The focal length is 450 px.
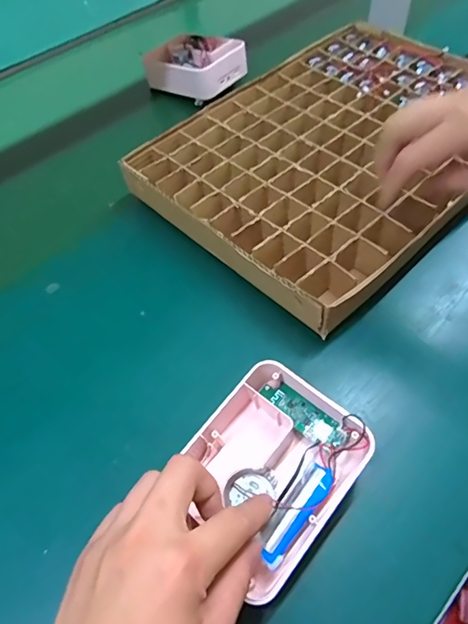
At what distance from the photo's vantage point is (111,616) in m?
0.192

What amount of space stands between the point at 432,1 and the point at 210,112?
84.2cm

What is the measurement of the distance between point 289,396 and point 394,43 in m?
0.508

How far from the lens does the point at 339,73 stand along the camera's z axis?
55.5 cm

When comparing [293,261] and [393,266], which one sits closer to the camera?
[393,266]

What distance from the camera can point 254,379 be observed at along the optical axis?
1.109ft

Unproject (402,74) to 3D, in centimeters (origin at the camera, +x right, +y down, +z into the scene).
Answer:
(20.5, -28.9, 54.7)

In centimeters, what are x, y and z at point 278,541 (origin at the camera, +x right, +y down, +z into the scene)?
(2.8, 14.4, 28.1)

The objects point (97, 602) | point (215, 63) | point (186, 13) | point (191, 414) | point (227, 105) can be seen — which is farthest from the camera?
point (186, 13)

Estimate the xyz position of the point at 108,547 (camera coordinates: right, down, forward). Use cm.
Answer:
(-6.1, 11.5, 21.8)

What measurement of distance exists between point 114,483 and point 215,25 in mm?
1150

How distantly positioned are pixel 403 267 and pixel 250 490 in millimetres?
209

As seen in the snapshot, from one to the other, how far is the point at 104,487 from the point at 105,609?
183 mm

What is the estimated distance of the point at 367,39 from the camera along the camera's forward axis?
0.608 m

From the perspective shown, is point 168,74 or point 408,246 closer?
point 408,246

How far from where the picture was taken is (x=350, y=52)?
1.937 feet

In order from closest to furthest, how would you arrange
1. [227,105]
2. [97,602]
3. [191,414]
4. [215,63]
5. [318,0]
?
[97,602], [191,414], [227,105], [215,63], [318,0]

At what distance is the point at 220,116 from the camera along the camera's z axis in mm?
535

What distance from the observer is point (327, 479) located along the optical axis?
293 mm

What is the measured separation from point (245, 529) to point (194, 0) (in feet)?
3.019

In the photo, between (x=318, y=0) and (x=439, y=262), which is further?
(x=318, y=0)

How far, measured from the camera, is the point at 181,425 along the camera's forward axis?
41.0cm

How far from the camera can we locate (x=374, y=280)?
1.195 ft
